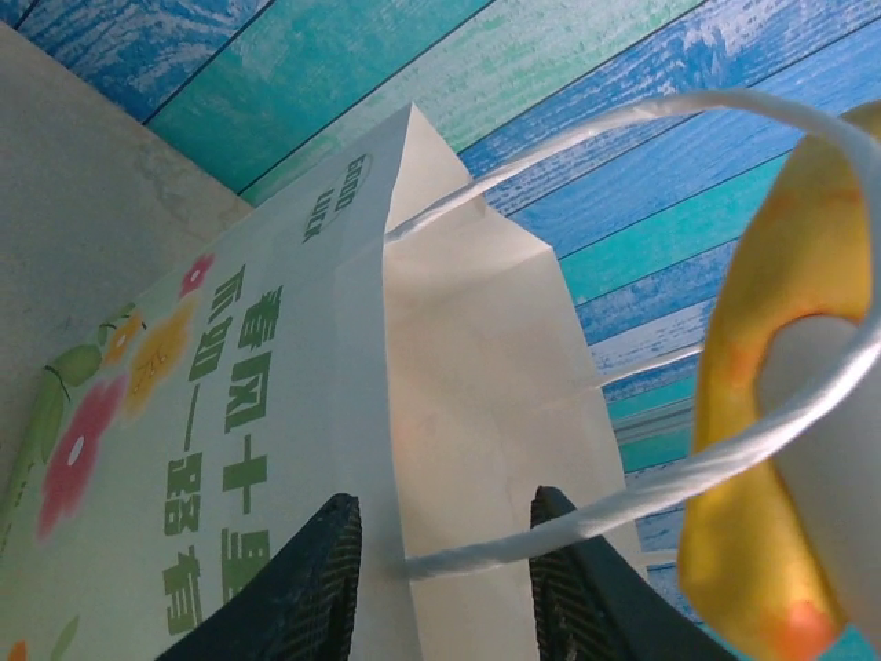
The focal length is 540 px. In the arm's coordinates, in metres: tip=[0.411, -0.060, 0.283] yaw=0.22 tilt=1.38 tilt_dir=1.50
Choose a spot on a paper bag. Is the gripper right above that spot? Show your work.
Paper bag: pixel (307, 364)
Going straight down, the gripper lands at: (401, 531)
Error right in the picture ≈ -0.010 m
Error up in the picture ≈ 0.046 m
Picture right, in the arm's axes = (cos(yaw), sin(yaw)) = (cos(0.22), sin(0.22)) = (0.976, 0.218)
Picture up, in the arm's axes = (-sin(yaw), cos(yaw)) = (-0.218, 0.976)
Move = error right * picture right + error up * picture up = -0.010 * (0.976, 0.218) + 0.046 * (-0.218, 0.976) = (-0.020, 0.043) m
Target = tip + move = (0.411, -0.060) + (-0.020, 0.043) = (0.391, -0.017) m
Length of the move = sqrt((-0.020)^2 + 0.043^2) = 0.047 m
Lined up (within 0.02 m)? 0.047 >= 0.02, so no
